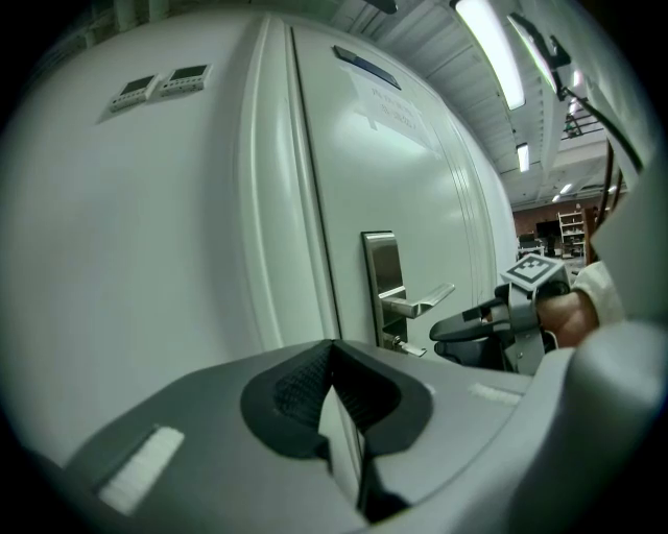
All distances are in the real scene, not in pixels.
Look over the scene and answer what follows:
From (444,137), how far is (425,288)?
69.4 cm

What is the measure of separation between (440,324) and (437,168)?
48.6 centimetres

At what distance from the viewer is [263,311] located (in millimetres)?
156

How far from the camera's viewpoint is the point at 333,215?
0.720 ft

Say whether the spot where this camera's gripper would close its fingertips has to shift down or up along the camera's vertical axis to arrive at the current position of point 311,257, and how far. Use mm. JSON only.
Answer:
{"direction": "up", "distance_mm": 67}

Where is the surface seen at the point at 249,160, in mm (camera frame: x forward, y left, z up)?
(151, 97, 126)

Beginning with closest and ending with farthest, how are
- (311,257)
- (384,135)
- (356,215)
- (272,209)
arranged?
(272,209) → (311,257) → (356,215) → (384,135)

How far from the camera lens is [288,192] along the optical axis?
18.5cm

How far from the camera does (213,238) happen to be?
15.0cm

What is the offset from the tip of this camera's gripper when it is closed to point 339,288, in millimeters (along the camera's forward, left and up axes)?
(109, -2, 24)

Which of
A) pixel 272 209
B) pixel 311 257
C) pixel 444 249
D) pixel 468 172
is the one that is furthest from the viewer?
pixel 468 172

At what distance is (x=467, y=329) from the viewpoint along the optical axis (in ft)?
0.461

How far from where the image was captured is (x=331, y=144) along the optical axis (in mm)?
224

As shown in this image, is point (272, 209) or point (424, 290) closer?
point (272, 209)

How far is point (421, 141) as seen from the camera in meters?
0.369

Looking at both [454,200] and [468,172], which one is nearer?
[454,200]

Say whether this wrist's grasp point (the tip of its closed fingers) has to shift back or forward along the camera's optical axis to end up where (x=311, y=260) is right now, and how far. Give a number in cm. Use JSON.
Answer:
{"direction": "forward", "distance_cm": 9.2}

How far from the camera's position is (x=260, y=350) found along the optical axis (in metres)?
0.163

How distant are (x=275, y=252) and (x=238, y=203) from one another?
6.7 cm

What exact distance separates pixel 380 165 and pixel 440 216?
0.231 m

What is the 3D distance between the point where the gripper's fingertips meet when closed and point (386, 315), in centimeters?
15.5

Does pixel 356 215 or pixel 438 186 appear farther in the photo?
pixel 438 186

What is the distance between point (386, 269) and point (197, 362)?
28.9 centimetres

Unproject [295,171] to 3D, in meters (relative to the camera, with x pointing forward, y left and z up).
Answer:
(0.193, 0.050, 0.131)

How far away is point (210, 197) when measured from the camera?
0.147 meters

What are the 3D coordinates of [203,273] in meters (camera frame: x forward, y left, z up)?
(0.144, 0.142, -0.007)

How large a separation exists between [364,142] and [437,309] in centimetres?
40.7
